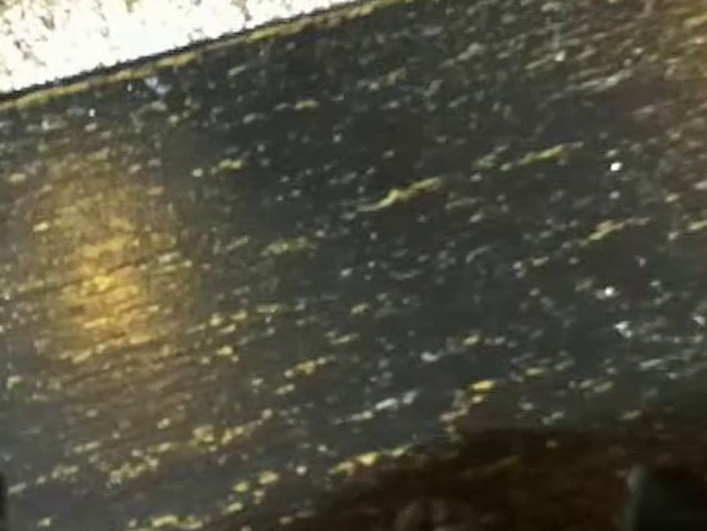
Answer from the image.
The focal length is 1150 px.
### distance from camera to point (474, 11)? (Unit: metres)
About 0.23 metres

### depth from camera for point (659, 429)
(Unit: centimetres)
About 20 centimetres

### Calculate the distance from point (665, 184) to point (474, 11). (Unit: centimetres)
About 5 centimetres

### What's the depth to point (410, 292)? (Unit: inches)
About 8 inches

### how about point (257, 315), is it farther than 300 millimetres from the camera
No

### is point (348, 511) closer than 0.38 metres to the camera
Yes

